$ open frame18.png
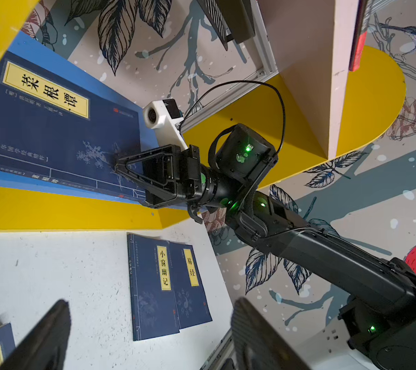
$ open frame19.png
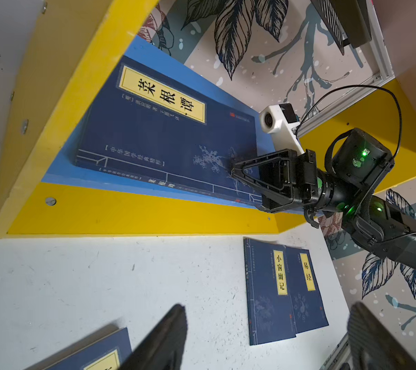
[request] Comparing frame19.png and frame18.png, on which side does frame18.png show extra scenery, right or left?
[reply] Right.
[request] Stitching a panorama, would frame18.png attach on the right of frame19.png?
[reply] Yes.
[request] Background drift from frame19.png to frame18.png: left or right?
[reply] Left.
